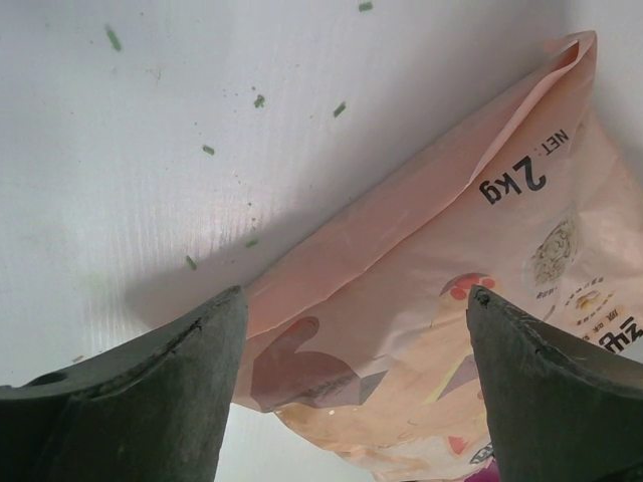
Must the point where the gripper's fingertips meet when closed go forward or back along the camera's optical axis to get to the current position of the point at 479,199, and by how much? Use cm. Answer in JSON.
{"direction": "forward", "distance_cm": 3.1}

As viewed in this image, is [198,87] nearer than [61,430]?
No

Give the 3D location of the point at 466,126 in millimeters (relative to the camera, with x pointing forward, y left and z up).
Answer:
(196, -68, 54)

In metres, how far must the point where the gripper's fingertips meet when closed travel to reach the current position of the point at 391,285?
0.05

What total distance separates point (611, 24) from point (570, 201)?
0.09 m

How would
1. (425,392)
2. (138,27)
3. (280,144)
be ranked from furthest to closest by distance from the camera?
(425,392)
(280,144)
(138,27)

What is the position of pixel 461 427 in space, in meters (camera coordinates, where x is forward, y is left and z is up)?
(0.251, -0.084, -0.112)

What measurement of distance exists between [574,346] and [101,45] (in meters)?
0.17

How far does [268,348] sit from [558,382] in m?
0.16

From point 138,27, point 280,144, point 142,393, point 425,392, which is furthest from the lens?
point 425,392

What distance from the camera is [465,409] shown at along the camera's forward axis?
237mm

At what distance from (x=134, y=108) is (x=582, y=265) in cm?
23.4

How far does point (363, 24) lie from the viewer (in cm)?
17.0

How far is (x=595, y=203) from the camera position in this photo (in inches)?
8.37

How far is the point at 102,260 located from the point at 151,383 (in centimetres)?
14.1

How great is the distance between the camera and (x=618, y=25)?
0.635 feet

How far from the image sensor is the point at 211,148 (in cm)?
18.7

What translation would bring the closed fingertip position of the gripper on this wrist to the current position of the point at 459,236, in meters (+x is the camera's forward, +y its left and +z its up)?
(0.035, -0.048, 0.020)

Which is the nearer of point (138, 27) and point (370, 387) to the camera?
point (138, 27)

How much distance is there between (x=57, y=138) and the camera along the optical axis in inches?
6.76

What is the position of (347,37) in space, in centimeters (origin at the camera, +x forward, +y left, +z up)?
(17.2, -1.1, 8.1)

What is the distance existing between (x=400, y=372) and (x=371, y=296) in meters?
0.04

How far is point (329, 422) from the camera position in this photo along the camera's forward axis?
22.8cm

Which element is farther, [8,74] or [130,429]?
[8,74]

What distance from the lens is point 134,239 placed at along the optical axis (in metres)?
0.20

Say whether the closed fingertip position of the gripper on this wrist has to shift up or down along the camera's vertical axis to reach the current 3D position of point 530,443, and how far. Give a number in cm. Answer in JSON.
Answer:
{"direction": "down", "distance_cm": 2.6}

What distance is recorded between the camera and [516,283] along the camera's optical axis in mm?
195
